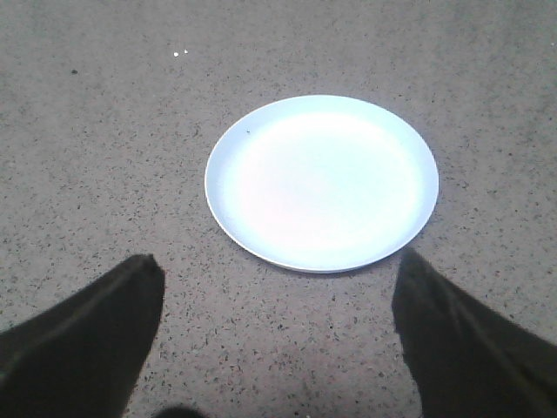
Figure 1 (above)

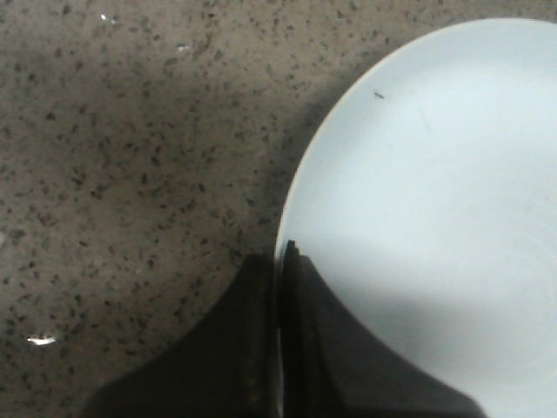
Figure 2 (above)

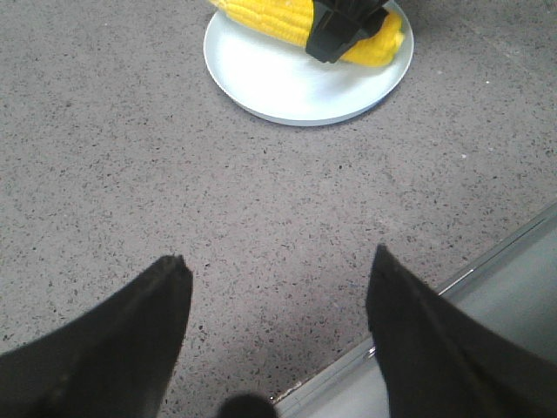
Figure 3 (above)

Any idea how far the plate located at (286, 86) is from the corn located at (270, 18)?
0.057 m
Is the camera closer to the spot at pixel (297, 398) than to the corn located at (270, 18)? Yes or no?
Yes
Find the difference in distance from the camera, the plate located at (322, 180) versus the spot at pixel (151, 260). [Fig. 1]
0.255 m
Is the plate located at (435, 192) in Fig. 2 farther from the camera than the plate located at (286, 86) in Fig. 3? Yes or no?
No
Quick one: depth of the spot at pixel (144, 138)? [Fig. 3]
0.356 m
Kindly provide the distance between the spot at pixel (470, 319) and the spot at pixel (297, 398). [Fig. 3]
0.195 m
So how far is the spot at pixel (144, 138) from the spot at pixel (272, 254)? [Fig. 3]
0.149 m
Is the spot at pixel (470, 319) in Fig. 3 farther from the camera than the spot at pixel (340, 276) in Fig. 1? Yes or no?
No
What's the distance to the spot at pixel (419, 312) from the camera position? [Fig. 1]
0.096 m
